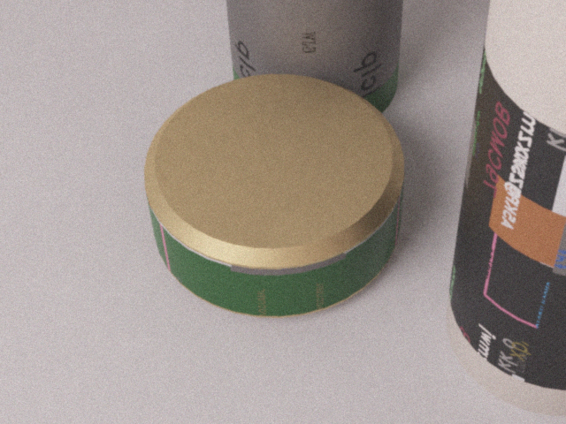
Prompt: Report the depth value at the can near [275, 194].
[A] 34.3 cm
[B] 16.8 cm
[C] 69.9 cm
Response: [A]

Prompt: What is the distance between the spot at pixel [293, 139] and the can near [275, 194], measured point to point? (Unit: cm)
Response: 2.5 cm

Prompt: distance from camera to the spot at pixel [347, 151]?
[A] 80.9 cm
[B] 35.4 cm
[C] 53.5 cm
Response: [B]

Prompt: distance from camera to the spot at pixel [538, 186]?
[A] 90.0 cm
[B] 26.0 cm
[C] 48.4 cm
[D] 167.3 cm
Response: [B]

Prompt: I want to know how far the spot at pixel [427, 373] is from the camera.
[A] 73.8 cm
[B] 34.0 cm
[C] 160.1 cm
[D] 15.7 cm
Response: [B]

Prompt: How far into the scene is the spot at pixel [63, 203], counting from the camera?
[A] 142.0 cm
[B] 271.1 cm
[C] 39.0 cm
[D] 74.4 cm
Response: [C]

